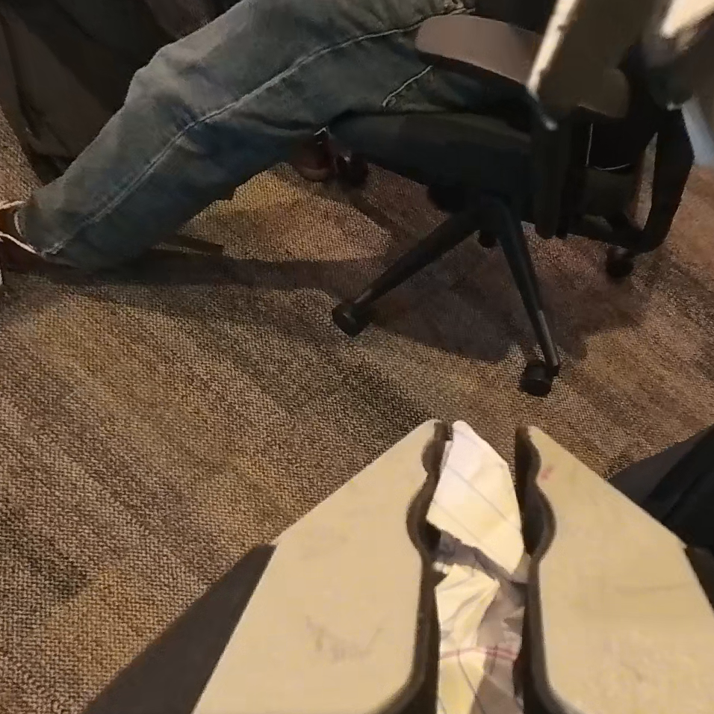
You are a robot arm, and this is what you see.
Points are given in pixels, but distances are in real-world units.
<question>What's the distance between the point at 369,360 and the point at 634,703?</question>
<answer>117.0 centimeters</answer>
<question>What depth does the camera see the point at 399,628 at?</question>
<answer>7.5 centimeters</answer>
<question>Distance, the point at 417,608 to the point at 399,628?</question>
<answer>0.5 centimeters</answer>
